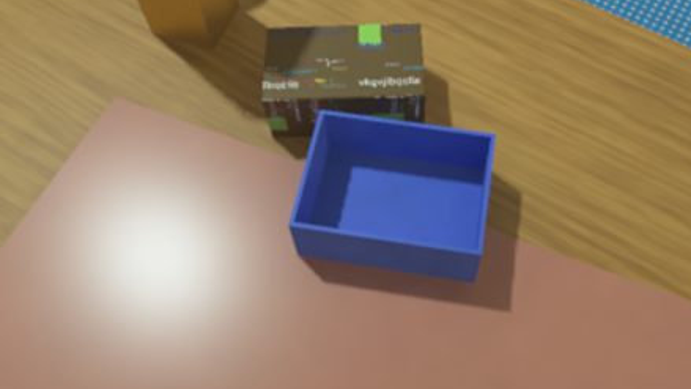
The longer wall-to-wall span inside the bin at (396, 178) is 104 mm.
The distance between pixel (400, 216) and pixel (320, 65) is 110 mm.
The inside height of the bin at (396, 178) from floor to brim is 38 mm.
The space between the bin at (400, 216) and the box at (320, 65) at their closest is 8 mm.
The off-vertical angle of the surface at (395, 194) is 90 deg.
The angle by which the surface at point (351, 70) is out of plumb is 90 deg.
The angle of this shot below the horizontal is 61 deg.
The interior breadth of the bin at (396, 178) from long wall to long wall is 76 mm.
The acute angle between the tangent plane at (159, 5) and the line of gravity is 0 deg.
